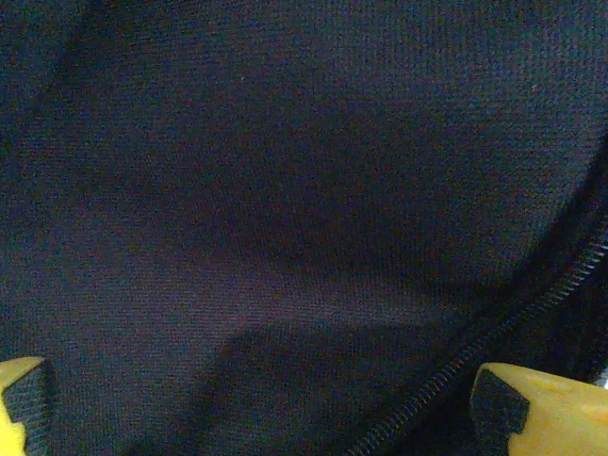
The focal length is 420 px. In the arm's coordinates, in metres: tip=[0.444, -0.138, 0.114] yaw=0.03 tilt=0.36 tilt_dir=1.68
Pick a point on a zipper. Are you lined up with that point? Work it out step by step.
Zipper: at (492, 343)
Where the gripper would land: (266, 336)
Error right in the picture ≈ 0.058 m
Error up in the picture ≈ 0.004 m
Picture right, in the arm's axes = (cos(yaw), sin(yaw)) = (cos(0.03), sin(0.03)) = (1.000, 0.030)
Picture up, in the arm's axes = (-sin(yaw), cos(yaw)) = (-0.030, 1.000)
Move = error right * picture right + error up * picture up = 0.058 * (1.000, 0.030) + 0.004 * (-0.030, 1.000) = (0.058, 0.006) m
Goal = tip + move = (0.444, -0.138) + (0.058, 0.006) = (0.502, -0.132) m
Length of the move = sqrt(0.058^2 + 0.006^2) = 0.058 m
Lined up (within 0.02 m)? 0.058 >= 0.02, so no
